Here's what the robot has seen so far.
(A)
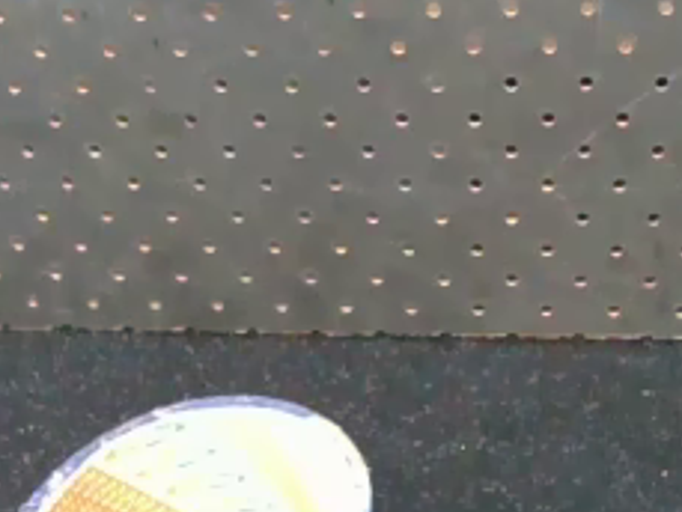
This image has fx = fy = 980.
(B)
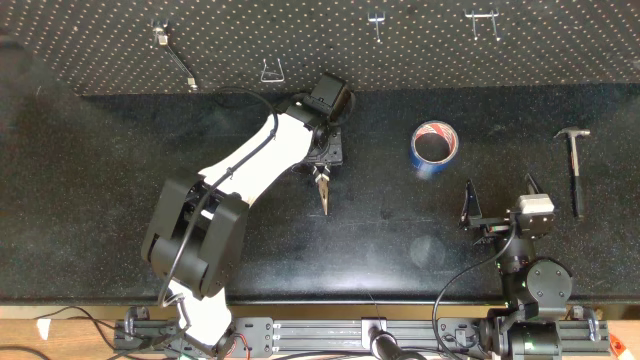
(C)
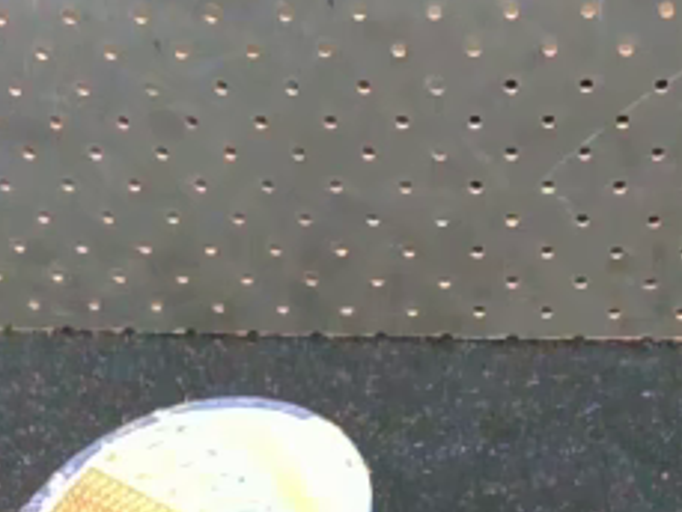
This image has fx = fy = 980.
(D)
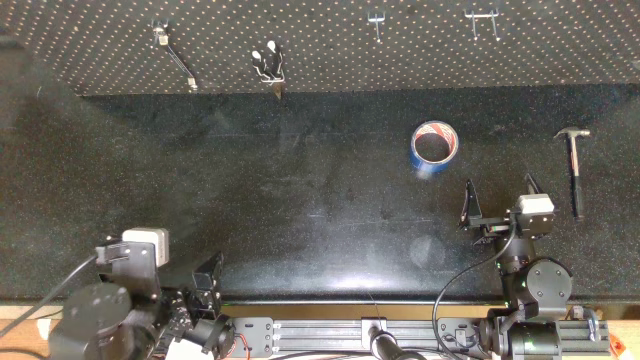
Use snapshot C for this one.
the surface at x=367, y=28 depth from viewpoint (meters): 0.34
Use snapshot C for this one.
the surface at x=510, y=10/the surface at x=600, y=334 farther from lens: surface at x=600, y=334
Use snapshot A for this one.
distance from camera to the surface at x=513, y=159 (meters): 0.35
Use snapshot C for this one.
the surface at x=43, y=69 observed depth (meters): 0.37
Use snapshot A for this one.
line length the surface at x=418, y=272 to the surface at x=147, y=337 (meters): 0.12
